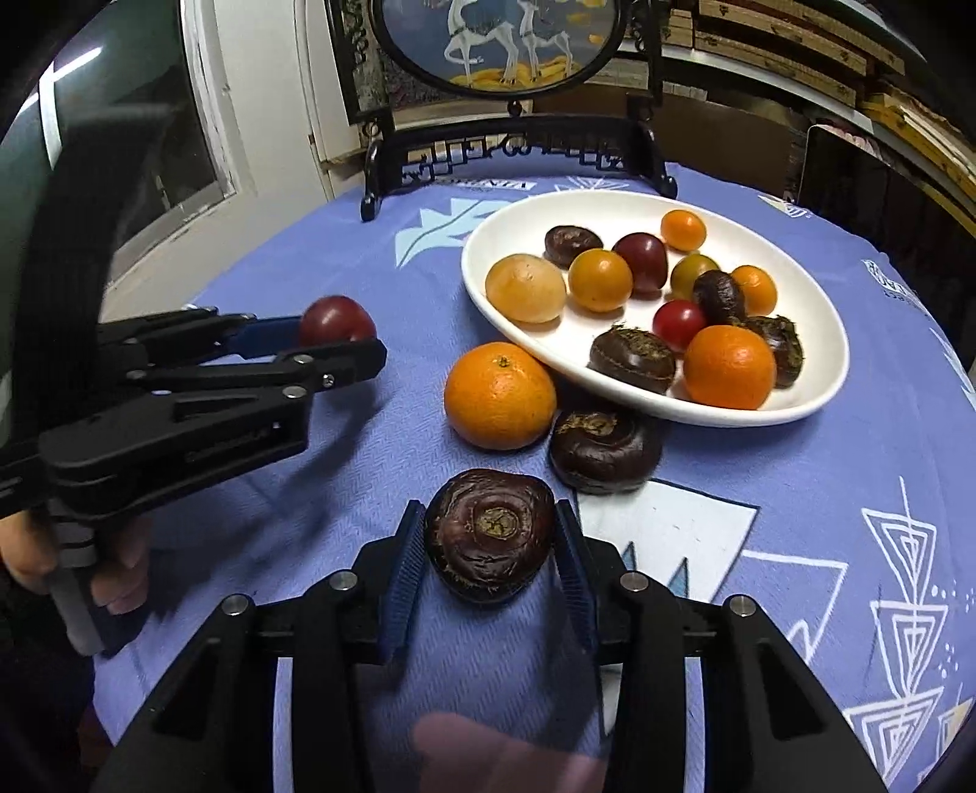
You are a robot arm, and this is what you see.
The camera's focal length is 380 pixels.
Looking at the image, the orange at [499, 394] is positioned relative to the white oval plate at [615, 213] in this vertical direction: down.
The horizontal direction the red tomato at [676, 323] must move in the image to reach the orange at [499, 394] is left.
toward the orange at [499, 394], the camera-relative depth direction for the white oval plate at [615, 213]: closer
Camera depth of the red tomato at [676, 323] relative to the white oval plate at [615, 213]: closer.
